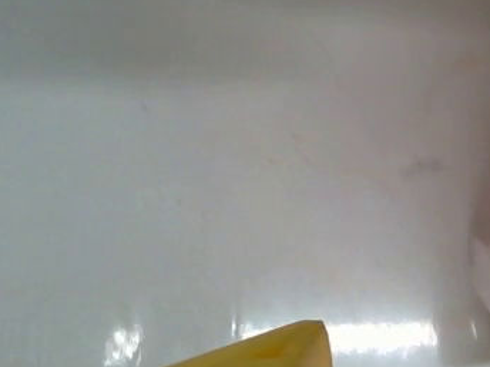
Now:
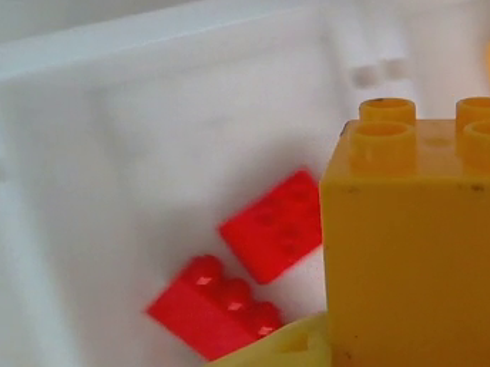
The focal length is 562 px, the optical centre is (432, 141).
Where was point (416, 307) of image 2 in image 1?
moved
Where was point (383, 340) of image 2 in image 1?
moved
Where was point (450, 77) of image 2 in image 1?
out of view
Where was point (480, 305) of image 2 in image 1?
moved
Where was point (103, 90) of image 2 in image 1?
out of view
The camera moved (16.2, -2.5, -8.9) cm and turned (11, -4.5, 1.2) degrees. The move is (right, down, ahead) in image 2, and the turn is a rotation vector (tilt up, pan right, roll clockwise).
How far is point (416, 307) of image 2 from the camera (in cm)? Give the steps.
In image 1: it moved, so can't triangulate
Estimated depth: about 8.1 cm
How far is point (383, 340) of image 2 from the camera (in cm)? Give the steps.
In image 1: it moved, so can't triangulate
Estimated depth: about 8.1 cm
